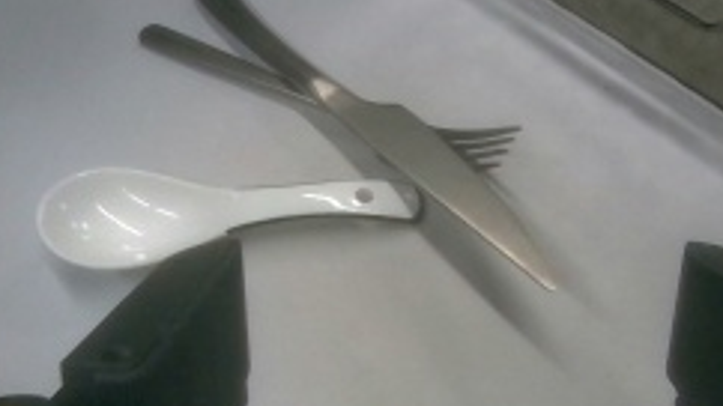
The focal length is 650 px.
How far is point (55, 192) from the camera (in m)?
0.233
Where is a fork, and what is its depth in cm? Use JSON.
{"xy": [482, 144], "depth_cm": 24.7}
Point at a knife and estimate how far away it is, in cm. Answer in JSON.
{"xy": [389, 126], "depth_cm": 23.8}
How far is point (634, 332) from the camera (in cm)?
20.6
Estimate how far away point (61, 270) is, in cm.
24.3
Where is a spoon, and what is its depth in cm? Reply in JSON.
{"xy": [120, 216], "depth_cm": 23.4}
